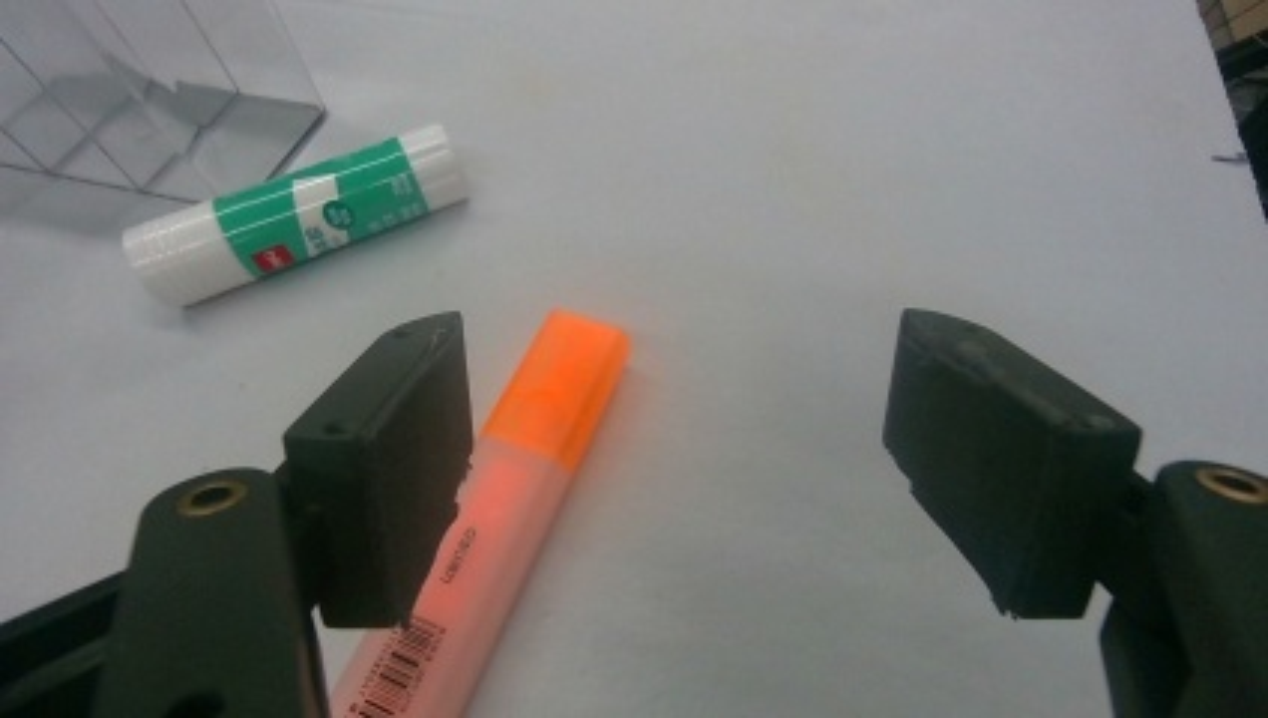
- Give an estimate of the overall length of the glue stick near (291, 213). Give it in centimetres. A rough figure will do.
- 10 centimetres
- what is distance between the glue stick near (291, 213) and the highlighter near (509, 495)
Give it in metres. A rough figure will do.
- 0.11 metres
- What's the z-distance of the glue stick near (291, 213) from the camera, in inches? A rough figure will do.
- 7 inches
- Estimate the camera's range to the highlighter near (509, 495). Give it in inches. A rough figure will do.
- 6 inches
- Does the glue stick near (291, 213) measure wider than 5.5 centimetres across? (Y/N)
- N
